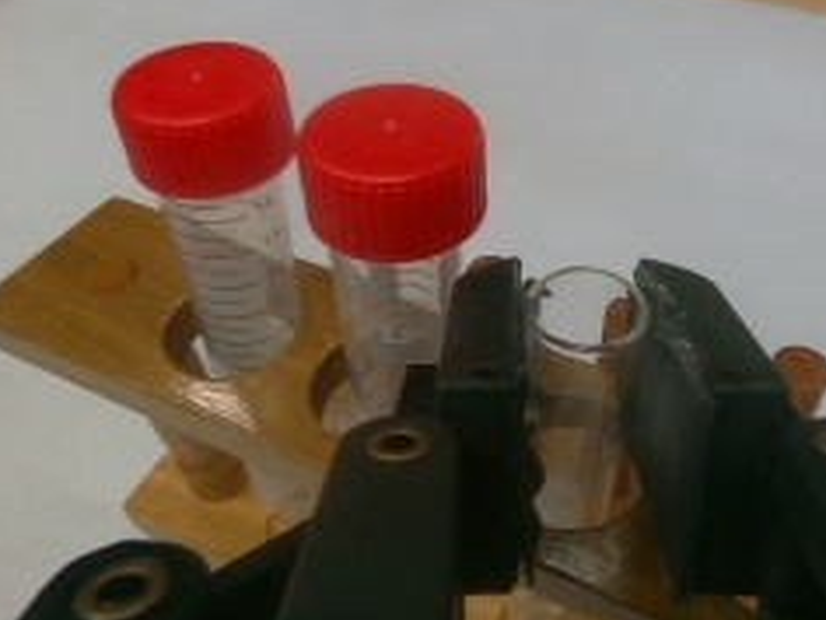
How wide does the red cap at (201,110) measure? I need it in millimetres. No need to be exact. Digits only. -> 19
